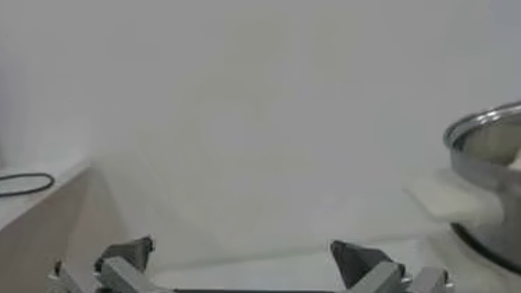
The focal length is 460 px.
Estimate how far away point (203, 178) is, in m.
0.710
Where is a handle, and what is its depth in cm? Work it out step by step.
Position in the image: (453, 202)
Opposite edges: (410, 195), (499, 198)
Apparent span = √((499 − 410)² + (198 − 195)²) = 89 px
True span ≈ 6.2 cm
Distance from the camera = focal length × true span ÷ apparent span = 460 × 6.2 ÷ 89 = 32.0 cm
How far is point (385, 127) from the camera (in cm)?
66.2
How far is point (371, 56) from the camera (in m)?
0.649
